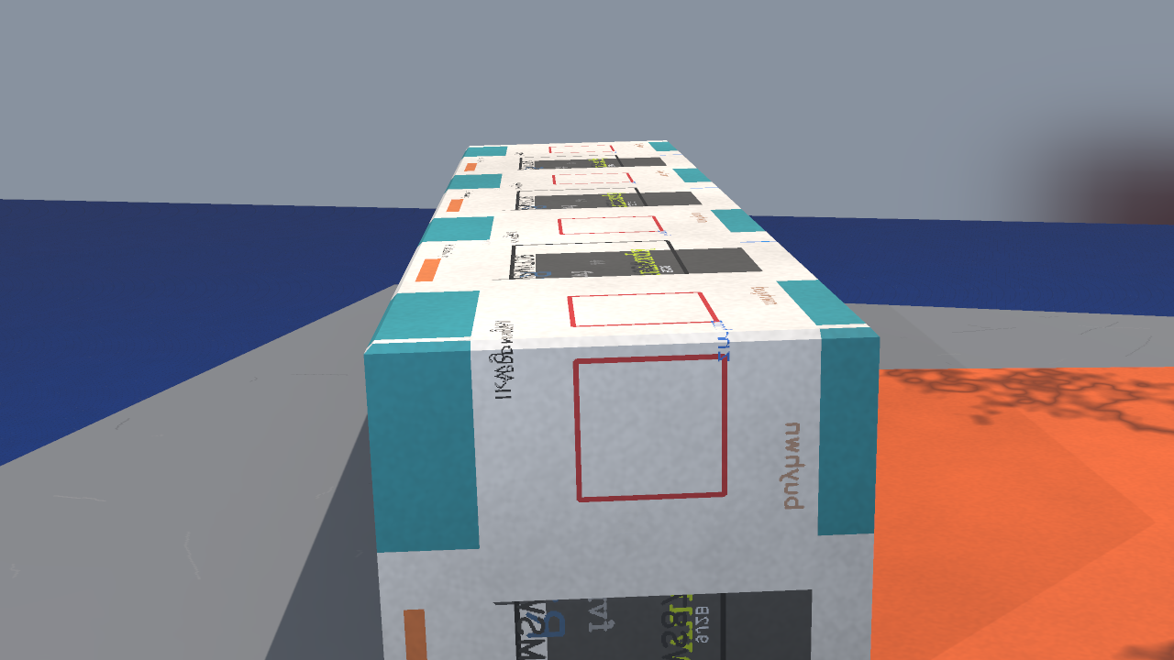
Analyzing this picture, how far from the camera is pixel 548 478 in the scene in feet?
0.403

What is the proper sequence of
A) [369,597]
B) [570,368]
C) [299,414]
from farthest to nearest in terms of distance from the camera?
[299,414]
[369,597]
[570,368]

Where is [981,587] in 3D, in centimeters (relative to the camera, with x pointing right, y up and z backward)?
(4.7, -3.1, -15.4)

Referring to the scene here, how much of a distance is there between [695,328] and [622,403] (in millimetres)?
10

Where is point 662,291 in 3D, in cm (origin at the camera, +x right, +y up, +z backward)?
(0.8, 0.4, -14.0)

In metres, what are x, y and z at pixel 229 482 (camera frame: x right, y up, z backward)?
(-0.055, -0.023, -0.197)

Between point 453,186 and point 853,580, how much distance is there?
4.96 inches

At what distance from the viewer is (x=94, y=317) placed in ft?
10.502

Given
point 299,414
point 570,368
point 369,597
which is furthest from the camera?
point 299,414

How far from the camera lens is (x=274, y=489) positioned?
19.4 cm

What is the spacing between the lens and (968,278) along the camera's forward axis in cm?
340.9

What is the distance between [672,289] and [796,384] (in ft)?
0.077

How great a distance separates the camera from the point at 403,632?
4.96 inches

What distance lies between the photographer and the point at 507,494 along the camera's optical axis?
0.123 meters

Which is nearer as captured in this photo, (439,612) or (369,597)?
(439,612)

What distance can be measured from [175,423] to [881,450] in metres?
0.121

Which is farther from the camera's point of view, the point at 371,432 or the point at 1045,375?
the point at 1045,375

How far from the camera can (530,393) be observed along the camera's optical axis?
121mm

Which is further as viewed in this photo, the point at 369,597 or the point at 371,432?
the point at 369,597

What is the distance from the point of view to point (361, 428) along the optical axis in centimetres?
22.2

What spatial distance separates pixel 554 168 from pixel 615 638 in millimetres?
143

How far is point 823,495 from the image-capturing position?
0.125 metres

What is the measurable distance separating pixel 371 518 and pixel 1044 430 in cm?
10.9
